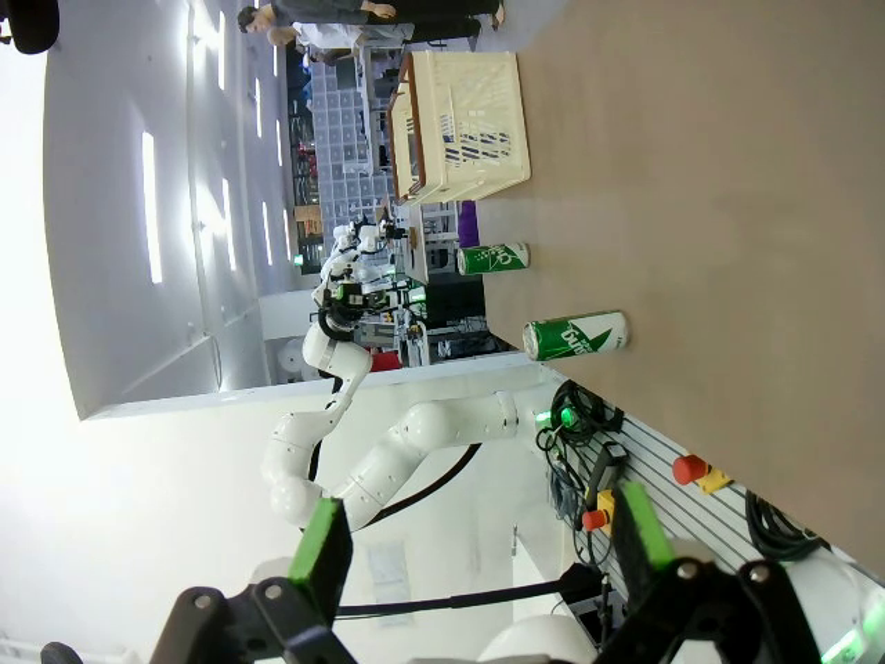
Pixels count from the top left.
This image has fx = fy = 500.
> How much is the width of the can at (x=595, y=332)?
0.048 metres
> Find the depth of the crate.
0.835 metres
